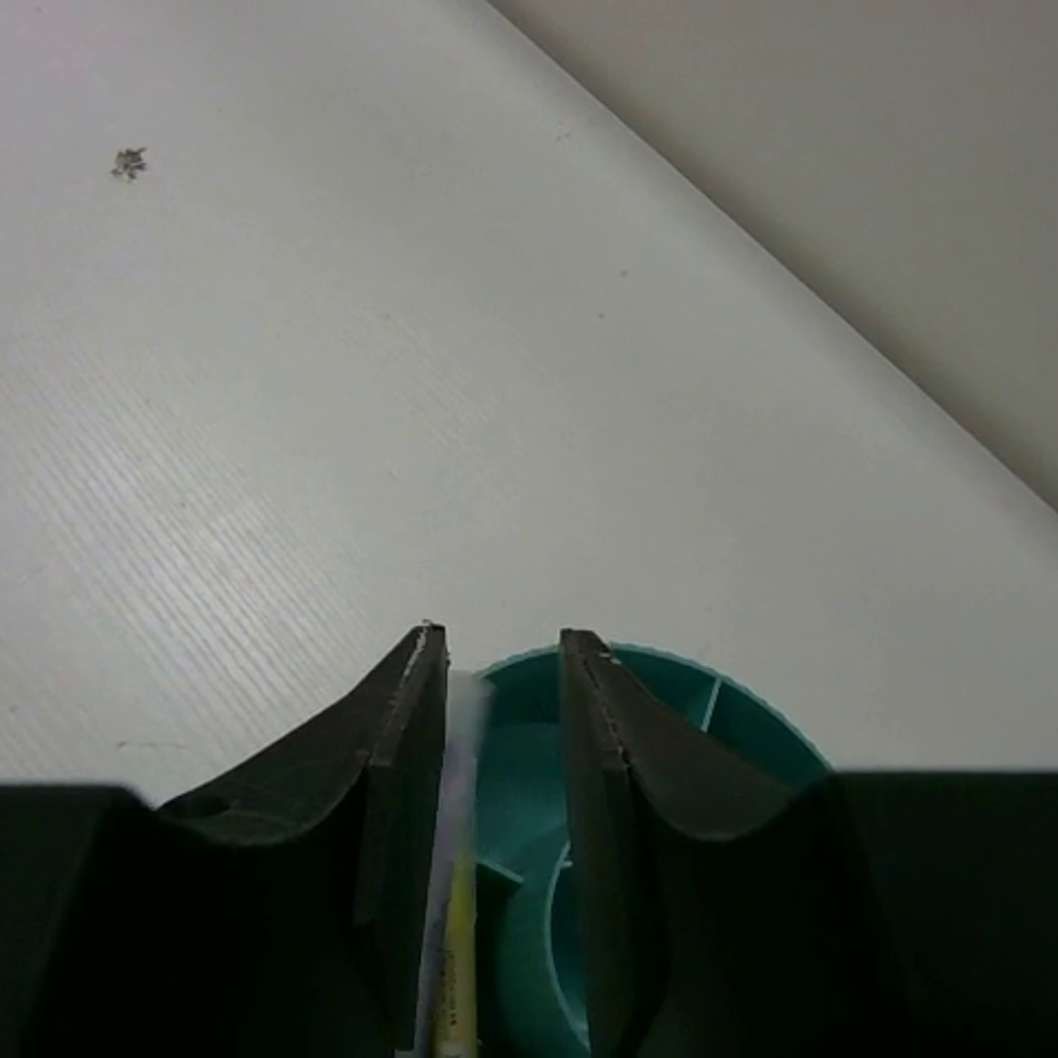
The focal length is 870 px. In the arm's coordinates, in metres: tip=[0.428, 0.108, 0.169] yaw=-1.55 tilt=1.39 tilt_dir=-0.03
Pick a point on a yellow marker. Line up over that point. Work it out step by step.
Yellow marker: pixel (457, 970)
Going straight down, the gripper lands at: (367, 831)
Error right in the image ≈ 0.012 m
Error up in the image ≈ -0.046 m
Image right, in the arm's axes = (cos(yaw), sin(yaw)) = (cos(-1.55), sin(-1.55)) = (0.021, -1.000)
Image up, in the arm's axes = (-sin(yaw), cos(yaw)) = (1.000, 0.021)
Move = error right × image right + error up × image up = 0.012 × (0.021, -1.000) + (-0.046) × (1.000, 0.021) = (-0.046, -0.013) m
Goal = tip + move = (0.428, 0.108) + (-0.046, -0.013) = (0.382, 0.095) m
Distance to move = √((-0.046)² + (-0.013)²) = 0.048 m
Lined up to begin with (within 0.02 m)? 0.048 ≥ 0.02, so no
